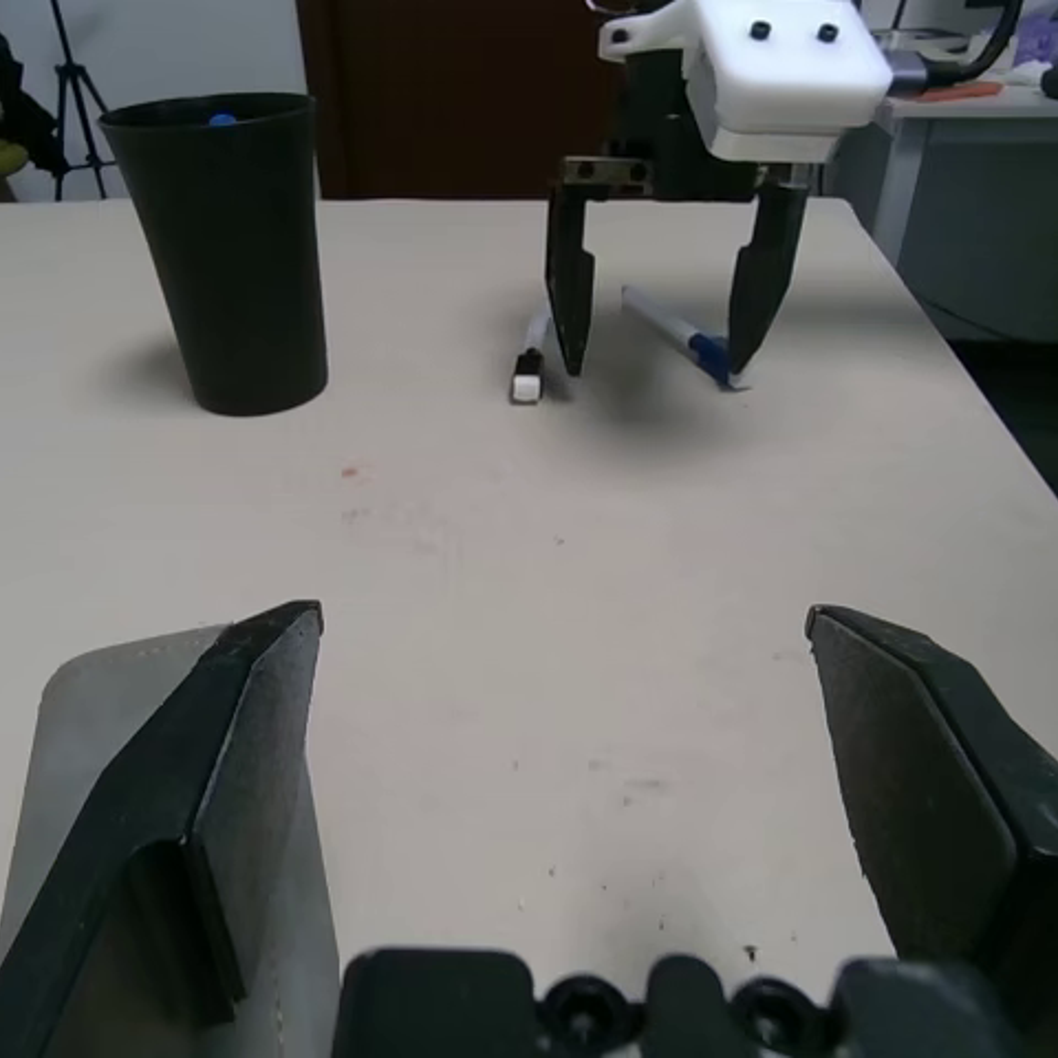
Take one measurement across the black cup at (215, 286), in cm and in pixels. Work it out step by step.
Physical span ≈ 12.8 cm
Edge pixels: (207, 98), (222, 413)
Apparent span = √((222 - 207)² + (413 - 98)²) = 315 px
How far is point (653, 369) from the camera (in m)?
0.383
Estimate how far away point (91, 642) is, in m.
0.248
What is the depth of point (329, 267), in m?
0.532
